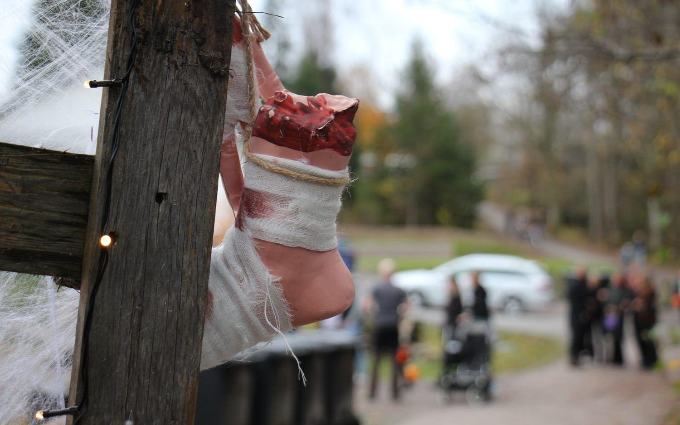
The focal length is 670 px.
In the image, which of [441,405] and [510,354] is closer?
[441,405]

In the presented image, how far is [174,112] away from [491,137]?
4468 centimetres

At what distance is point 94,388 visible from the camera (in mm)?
1285

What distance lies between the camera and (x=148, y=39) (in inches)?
52.5

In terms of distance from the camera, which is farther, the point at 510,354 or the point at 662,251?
the point at 510,354

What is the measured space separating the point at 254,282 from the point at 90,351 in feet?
1.22

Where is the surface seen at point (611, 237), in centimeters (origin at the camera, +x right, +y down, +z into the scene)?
(1508, 137, 3716)

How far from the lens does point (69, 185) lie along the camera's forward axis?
1.30 metres

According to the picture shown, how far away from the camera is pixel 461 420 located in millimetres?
9172

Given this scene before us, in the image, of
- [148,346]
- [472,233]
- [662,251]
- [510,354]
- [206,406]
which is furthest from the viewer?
[472,233]

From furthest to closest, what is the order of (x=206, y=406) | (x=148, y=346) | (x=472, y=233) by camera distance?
(x=472, y=233) → (x=206, y=406) → (x=148, y=346)

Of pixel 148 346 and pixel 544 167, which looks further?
pixel 544 167

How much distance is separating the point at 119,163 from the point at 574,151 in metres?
40.7

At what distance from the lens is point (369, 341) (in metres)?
12.5

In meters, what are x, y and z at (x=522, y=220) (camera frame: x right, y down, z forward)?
(11.08, 0.51, 40.69)

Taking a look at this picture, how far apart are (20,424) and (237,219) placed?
0.65 meters

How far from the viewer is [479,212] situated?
136 feet

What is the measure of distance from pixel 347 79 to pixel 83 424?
4529 centimetres

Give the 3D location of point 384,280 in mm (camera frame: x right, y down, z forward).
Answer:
(701, 1082, 10602)

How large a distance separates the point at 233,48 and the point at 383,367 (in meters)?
12.3

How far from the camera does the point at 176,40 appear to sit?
1.35 m

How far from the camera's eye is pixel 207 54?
4.52 feet

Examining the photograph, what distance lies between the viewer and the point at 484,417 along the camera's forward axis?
9.41 meters
